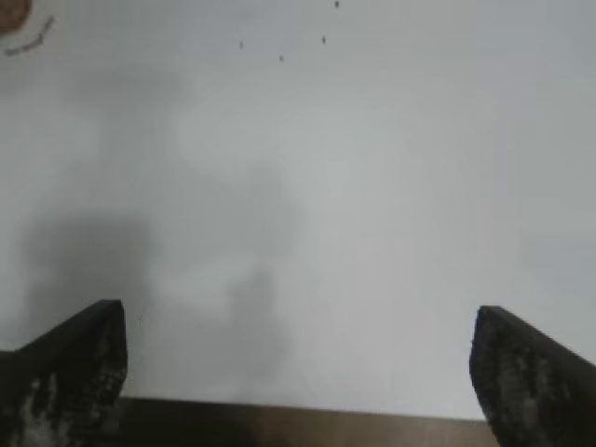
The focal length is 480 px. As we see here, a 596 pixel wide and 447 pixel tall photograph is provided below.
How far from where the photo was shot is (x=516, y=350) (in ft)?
0.333

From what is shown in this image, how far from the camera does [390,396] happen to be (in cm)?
29.6

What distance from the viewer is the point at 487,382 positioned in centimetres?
11.4

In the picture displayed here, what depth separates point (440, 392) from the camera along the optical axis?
0.299 meters

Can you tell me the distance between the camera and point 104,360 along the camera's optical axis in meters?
0.108

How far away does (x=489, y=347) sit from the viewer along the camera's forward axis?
11.3 centimetres

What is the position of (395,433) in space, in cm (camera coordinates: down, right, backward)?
(13.1, 5.6, -28.6)

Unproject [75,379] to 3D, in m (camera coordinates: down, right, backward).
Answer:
(0.033, -0.045, -0.096)

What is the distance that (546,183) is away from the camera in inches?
14.58

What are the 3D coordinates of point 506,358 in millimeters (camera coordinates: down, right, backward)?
(32, 45, -105)

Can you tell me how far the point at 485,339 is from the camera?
0.377 feet

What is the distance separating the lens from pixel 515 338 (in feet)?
0.335
